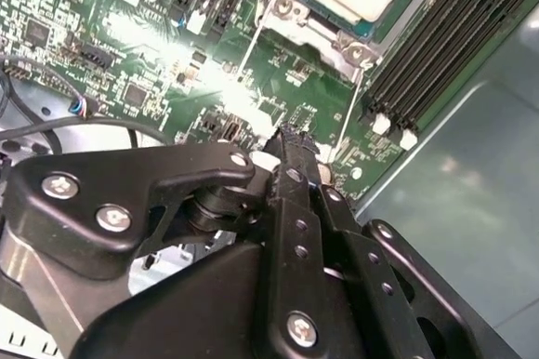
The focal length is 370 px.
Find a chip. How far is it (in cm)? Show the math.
Position in the image: (37, 33)
Edge pixels: (25, 30), (48, 36)
Size in the image = √((48 - 25)² + (36 - 30)²) = 24 px
True size ≈ 1.2 cm
Depth = focal length × true size / size in the image = 370 × 1.2 / 24 = 18.5 cm
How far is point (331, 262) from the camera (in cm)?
10.3
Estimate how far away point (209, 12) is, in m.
0.181
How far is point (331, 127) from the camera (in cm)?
22.8
